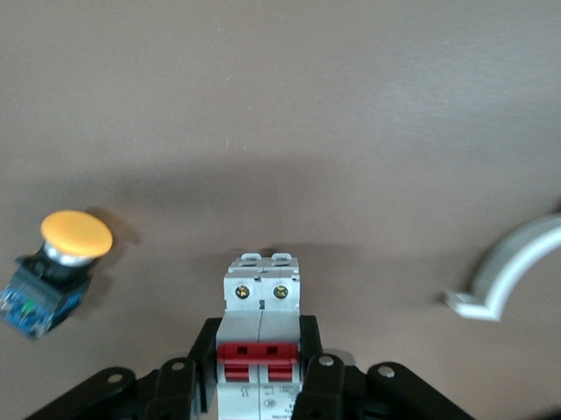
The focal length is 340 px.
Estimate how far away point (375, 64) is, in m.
0.19
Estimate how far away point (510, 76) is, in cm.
18.6
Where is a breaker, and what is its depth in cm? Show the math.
Location: (259, 374)
Endpoints: (215, 338), (300, 335)
Apparent span = √((300 − 215)² + (338 − 335)²) = 85 px
Real span ≈ 3.5 cm
Distance = focal length × real span ÷ apparent span = 340 × 3.5 ÷ 85 = 14.0 cm
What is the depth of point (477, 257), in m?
0.21
